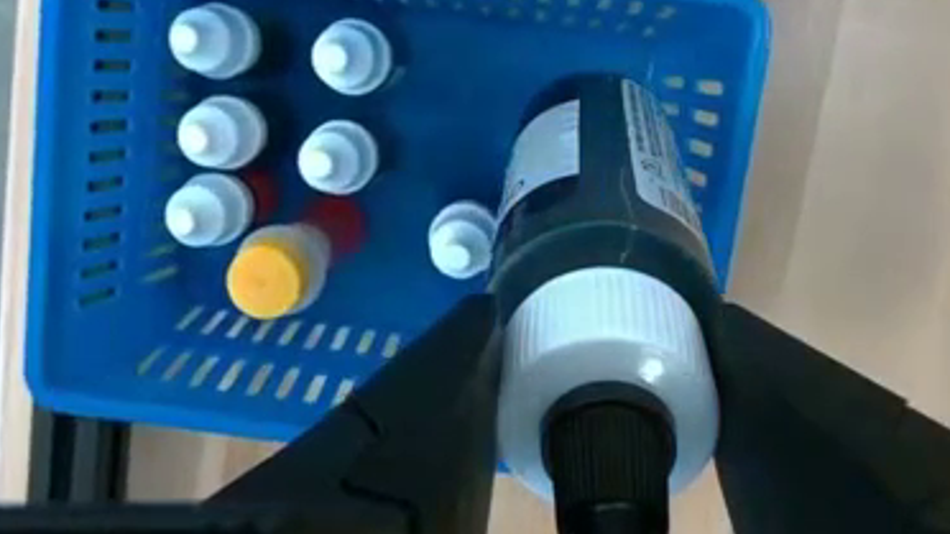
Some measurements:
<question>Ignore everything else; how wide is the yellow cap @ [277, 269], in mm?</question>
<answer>16 millimetres</answer>
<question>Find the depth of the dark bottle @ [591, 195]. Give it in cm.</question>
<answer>11.9 centimetres</answer>
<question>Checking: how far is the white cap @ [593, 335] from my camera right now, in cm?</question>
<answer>9.5 centimetres</answer>
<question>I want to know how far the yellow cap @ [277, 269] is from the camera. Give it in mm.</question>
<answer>171 millimetres</answer>
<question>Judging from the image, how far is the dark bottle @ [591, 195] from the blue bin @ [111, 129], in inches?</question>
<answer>5.2 inches</answer>
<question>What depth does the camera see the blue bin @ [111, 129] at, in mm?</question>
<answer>194 millimetres</answer>
